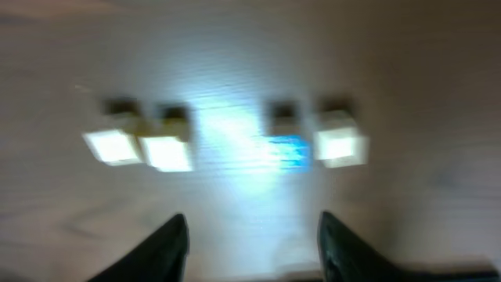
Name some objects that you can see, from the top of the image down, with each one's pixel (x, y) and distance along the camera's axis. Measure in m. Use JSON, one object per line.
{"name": "white block", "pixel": [340, 143], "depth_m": 0.202}
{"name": "white block", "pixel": [113, 147], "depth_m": 0.213}
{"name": "blue block", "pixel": [290, 152], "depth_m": 0.214}
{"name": "white block", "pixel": [165, 153], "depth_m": 0.203}

